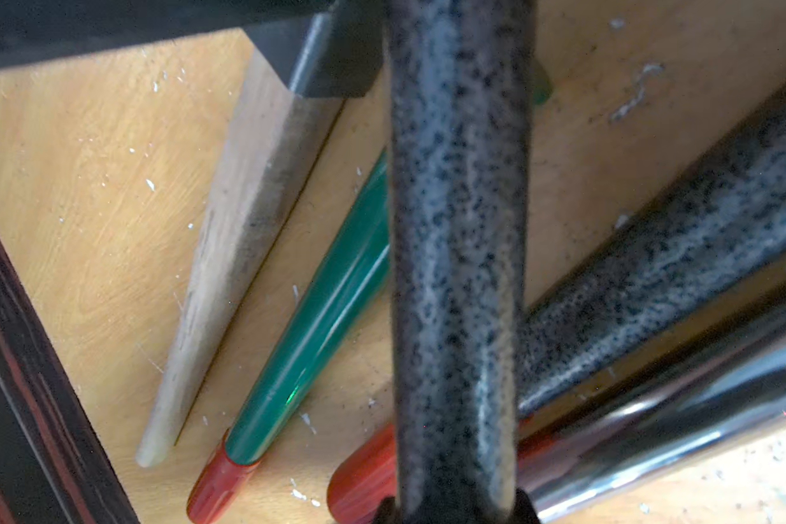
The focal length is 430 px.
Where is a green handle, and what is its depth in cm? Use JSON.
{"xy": [353, 267], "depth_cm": 14.1}
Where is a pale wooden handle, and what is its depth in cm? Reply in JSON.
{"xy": [281, 124], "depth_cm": 13.2}
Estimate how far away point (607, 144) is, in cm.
10.5
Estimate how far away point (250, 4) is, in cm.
8.5
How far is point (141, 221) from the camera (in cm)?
25.9
